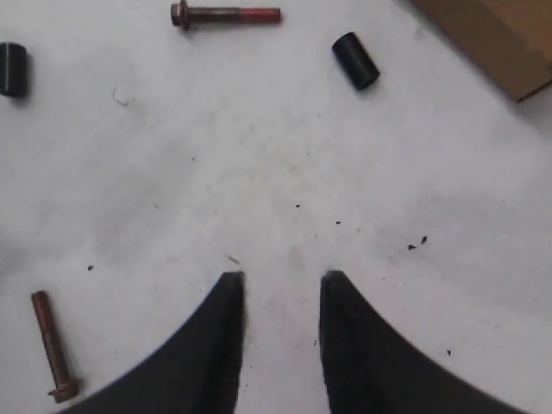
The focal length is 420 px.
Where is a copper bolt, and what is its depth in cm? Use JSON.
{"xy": [183, 15], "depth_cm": 29.3}
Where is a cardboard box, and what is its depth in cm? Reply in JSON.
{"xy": [504, 34], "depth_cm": 24.5}
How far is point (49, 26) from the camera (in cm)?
32.0
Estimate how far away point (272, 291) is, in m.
0.29
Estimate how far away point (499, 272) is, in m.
0.28
